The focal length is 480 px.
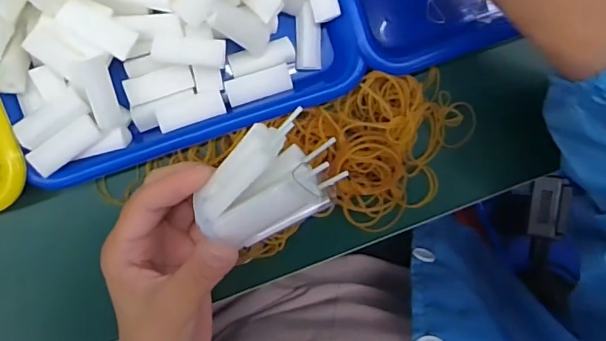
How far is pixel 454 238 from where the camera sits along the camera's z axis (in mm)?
508

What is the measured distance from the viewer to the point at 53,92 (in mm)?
300

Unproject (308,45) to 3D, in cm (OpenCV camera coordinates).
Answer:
(0.4, -8.6, 32.9)

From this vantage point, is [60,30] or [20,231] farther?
[20,231]

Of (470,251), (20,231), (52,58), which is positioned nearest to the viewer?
(52,58)

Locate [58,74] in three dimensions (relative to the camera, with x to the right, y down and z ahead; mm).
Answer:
(-157, -61, 299)

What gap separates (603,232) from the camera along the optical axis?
0.333 meters

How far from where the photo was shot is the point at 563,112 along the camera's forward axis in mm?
298

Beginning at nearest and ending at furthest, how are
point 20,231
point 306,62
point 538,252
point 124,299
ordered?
1. point 124,299
2. point 306,62
3. point 20,231
4. point 538,252

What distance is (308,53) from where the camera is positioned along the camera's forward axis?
33.0cm

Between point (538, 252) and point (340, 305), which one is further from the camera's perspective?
point (538, 252)

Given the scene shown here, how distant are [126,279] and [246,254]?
0.096 meters

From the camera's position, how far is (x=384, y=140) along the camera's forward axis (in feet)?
1.079

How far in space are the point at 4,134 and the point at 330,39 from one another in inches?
8.87

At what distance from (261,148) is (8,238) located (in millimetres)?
270

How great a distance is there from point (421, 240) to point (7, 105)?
1.171 ft

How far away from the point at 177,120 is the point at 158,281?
0.112 meters

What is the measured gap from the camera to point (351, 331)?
363mm

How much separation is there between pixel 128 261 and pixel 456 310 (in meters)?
0.233

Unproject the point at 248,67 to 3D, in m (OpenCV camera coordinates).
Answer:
(-0.038, -0.070, 0.325)

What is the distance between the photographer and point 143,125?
0.324 m

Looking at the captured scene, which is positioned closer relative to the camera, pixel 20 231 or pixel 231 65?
pixel 231 65

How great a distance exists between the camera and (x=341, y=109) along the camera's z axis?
33.3cm
